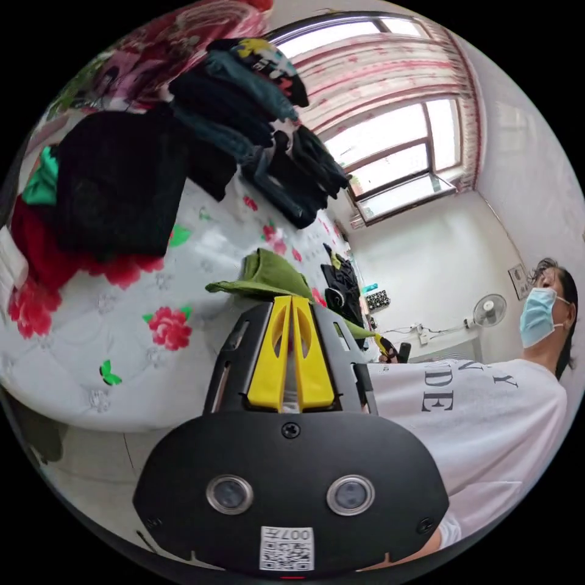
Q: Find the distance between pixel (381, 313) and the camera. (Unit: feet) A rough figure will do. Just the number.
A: 7
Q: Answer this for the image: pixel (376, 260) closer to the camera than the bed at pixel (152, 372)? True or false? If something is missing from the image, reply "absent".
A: false
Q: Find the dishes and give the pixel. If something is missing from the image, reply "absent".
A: absent
